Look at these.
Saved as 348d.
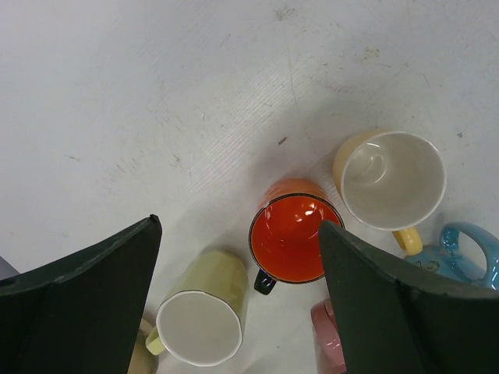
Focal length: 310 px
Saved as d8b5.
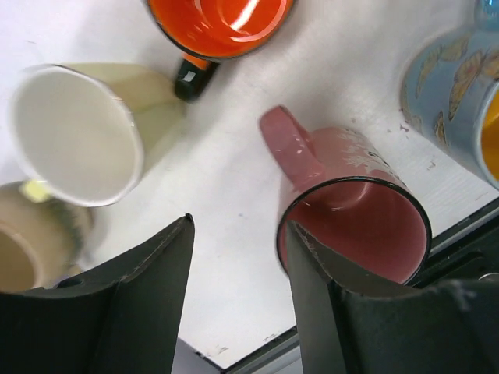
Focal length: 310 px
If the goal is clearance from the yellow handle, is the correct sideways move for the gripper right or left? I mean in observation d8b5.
right
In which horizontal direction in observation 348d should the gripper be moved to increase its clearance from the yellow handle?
left
